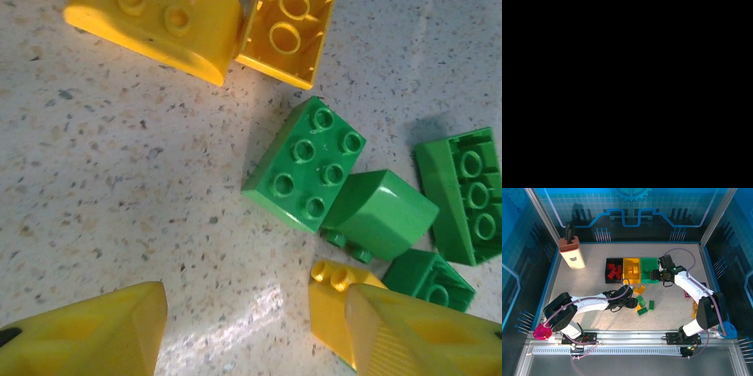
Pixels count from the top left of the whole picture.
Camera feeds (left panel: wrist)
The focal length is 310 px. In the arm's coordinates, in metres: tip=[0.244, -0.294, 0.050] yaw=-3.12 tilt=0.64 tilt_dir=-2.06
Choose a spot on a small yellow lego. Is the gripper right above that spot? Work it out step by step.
Small yellow lego: at (337, 301)
Spot straight below the gripper: (223, 274)
Offset right in the image ≈ 0.040 m
Offset up in the image ≈ -0.008 m
Image right, in the arm's axes = (cos(yaw), sin(yaw)) = (cos(-3.12), sin(-3.12)) = (-1.000, -0.022)
Image up, in the arm's axes = (-sin(yaw), cos(yaw)) = (0.022, -1.000)
Move = offset right * image right + offset up * image up = 0.040 * (-1.000, -0.022) + (-0.008) * (0.022, -1.000) = (-0.040, 0.007) m
Goal = tip + move = (0.244, -0.294) + (-0.040, 0.007) = (0.204, -0.287) m
Distance to move = sqrt((-0.040)^2 + 0.007^2) = 0.041 m
Lined up (within 0.02 m)? 0.041 >= 0.02, so no
